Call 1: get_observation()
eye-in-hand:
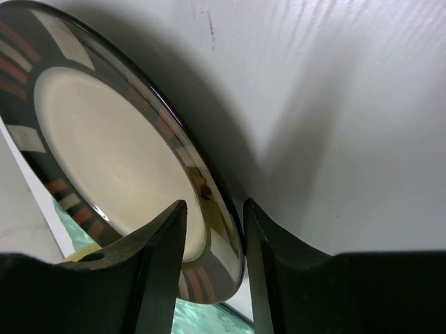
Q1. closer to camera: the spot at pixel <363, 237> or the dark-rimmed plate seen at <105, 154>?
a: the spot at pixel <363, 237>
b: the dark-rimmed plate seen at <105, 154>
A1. a

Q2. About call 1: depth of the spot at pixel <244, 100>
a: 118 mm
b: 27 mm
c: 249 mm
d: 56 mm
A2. a

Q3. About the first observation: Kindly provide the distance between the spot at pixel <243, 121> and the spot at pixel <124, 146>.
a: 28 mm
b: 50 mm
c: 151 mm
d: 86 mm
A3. d

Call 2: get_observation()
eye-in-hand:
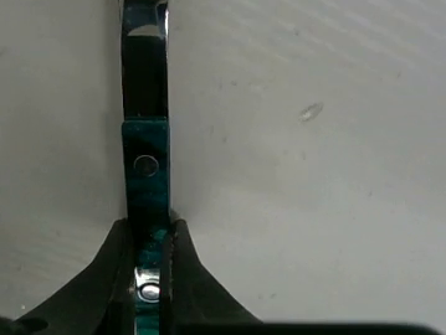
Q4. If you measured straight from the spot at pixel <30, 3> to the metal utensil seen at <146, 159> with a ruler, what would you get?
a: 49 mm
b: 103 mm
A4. a

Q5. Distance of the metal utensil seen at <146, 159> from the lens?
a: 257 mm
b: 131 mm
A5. b

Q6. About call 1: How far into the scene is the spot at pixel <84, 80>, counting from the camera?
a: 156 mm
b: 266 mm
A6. a

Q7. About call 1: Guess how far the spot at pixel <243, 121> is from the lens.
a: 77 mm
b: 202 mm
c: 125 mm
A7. c

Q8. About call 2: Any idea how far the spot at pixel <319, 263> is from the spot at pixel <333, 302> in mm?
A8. 19 mm

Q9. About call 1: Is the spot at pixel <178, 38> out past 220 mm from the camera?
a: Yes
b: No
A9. b

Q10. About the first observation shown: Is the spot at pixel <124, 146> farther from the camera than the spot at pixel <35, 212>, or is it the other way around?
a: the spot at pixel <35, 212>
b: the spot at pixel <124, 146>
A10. a

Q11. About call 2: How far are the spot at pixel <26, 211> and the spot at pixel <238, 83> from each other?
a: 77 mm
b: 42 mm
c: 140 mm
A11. a

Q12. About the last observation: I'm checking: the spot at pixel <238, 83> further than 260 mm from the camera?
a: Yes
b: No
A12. b

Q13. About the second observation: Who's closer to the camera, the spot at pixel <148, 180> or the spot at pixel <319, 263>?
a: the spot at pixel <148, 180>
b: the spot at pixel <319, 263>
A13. a

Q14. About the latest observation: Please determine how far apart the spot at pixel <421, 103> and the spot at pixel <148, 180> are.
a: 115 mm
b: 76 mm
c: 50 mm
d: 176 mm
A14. b

